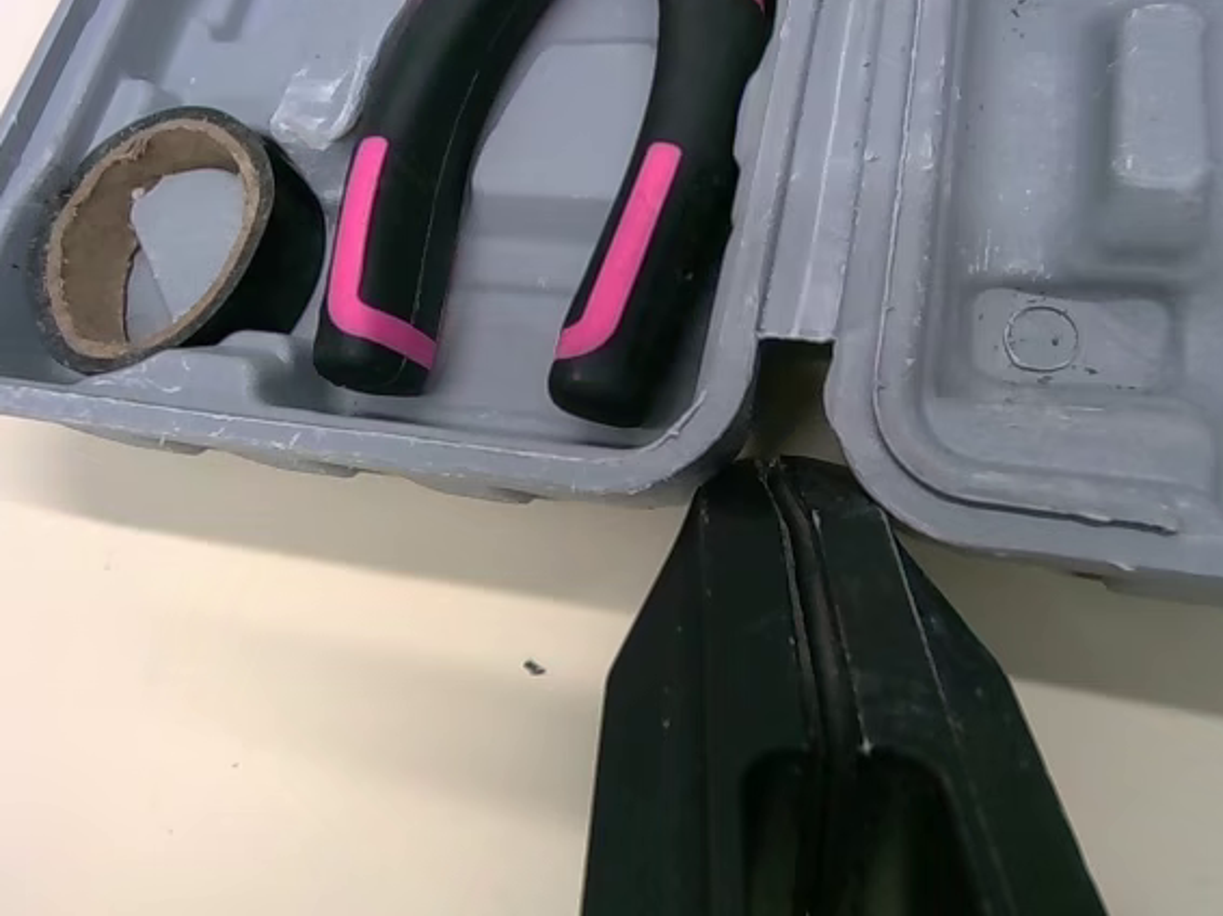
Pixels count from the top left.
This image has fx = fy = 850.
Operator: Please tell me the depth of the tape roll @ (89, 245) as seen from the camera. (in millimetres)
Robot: 122 mm
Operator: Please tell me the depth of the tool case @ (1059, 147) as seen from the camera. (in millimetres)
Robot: 93 mm
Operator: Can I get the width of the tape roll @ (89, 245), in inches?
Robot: 1.6 in
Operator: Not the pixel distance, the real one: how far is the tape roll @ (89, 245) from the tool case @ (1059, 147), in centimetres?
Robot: 13.2 cm
